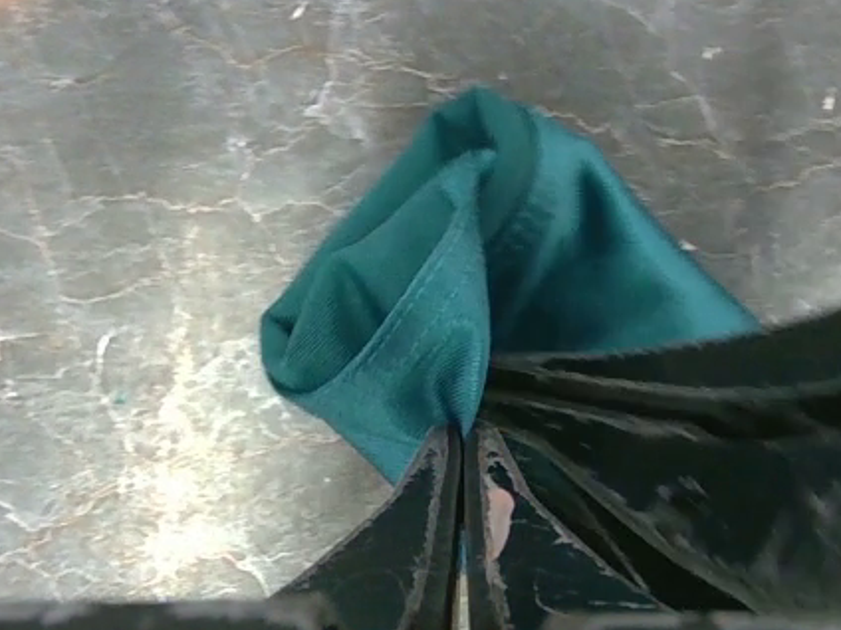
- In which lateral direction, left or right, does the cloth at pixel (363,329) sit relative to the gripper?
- Left, I think.
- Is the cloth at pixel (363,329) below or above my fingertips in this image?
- In the image, the cloth at pixel (363,329) is above the fingertips.
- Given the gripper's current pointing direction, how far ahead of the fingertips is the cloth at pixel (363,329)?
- 2.3 cm ahead.
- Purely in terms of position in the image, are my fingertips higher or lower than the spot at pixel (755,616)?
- The fingertips are higher in the image.
